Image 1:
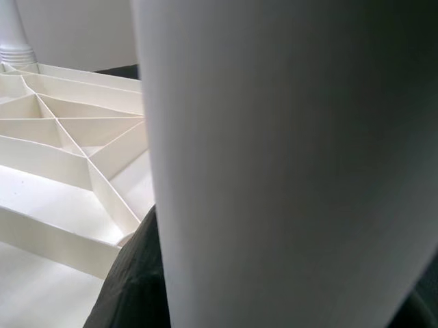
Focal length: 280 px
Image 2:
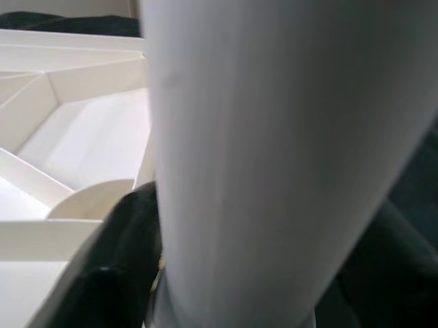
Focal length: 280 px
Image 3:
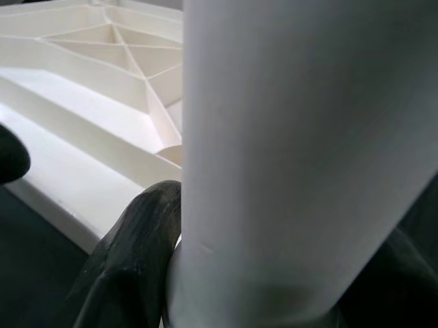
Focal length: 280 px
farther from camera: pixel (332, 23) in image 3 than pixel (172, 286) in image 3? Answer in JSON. {"estimate": false}
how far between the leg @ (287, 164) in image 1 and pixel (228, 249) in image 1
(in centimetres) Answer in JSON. {"estimate_cm": 2.5}
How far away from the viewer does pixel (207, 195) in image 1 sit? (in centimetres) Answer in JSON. {"estimate_cm": 6.3}
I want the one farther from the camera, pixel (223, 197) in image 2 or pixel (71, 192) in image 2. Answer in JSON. {"estimate": "pixel (71, 192) in image 2"}
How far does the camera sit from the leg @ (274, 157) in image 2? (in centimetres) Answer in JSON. {"estimate_cm": 5.0}
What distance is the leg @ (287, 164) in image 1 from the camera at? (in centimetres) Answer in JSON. {"estimate_cm": 5.6}
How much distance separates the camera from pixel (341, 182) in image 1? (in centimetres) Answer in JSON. {"estimate_cm": 5.7}
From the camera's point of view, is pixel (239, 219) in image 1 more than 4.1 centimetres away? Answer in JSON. {"estimate": true}
